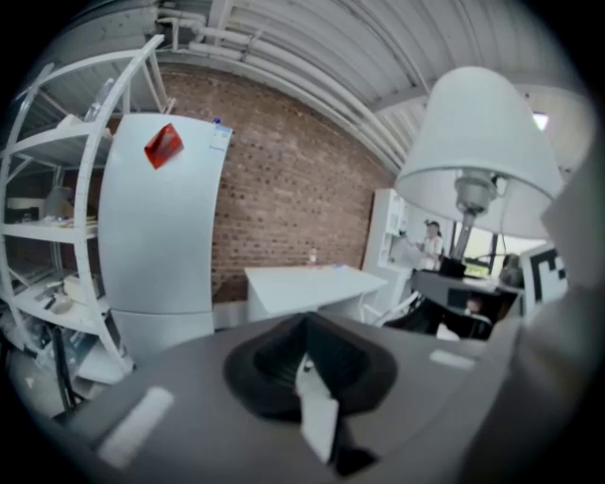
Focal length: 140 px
Work out how far the spot at pixel [391, 279] is from the camera's viewpoint. around 1.73 meters
I'm trying to tell which is farther from the camera, the spot at pixel [308, 115] or the spot at pixel [328, 295]. the spot at pixel [308, 115]
So how far away from us is the spot at pixel [316, 209] in this picture? around 1.53 meters
Find the depth of the spot at pixel [403, 230]. around 2.38 meters
Does the gap between the lens and the spot at pixel [356, 246] exceed 1.1 meters? yes
How much distance lies between the spot at pixel [328, 295] and the spot at pixel [391, 279], point to point? around 1.36 meters
Estimate the camera's range to the spot at pixel [358, 233]. around 2.02 meters
